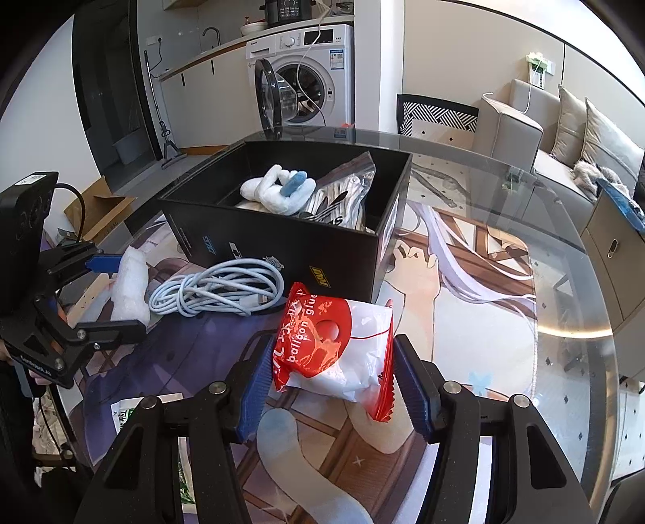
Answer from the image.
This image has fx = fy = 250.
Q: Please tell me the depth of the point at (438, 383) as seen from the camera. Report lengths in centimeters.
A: 7.9 cm.
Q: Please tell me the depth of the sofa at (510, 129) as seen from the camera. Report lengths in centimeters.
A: 58.2 cm.
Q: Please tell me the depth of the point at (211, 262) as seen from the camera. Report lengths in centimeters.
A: 18.7 cm.
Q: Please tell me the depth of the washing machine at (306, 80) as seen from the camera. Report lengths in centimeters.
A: 93.7 cm.
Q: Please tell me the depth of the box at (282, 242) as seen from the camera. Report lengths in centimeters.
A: 13.3 cm.
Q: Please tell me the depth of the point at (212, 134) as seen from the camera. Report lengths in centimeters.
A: 154.6 cm.
